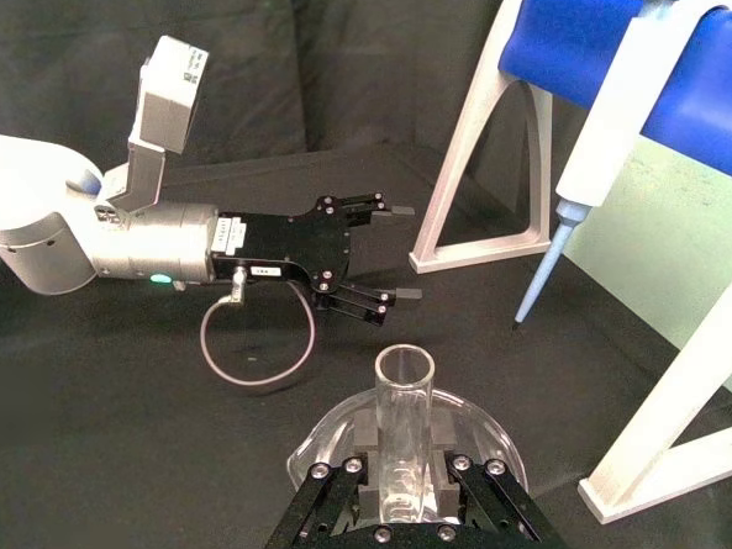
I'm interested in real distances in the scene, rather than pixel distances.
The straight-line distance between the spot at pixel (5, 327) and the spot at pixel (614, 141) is 51 centimetres.
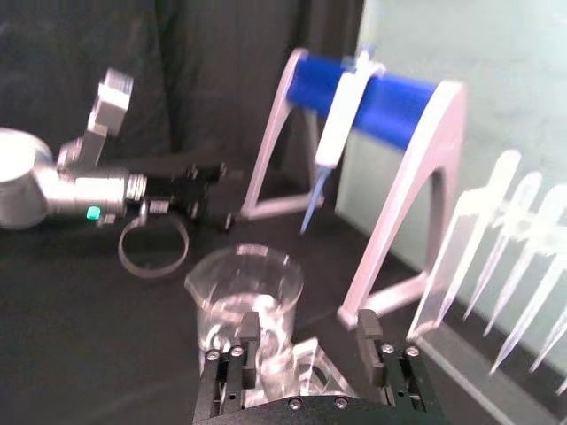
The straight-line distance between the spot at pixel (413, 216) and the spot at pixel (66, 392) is 78 centimetres.
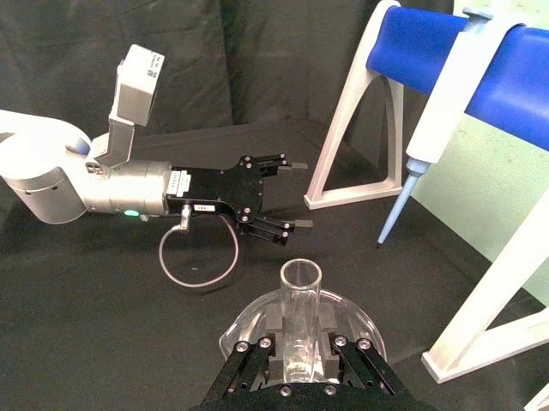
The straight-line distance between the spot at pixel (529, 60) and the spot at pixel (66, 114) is 73 centimetres.
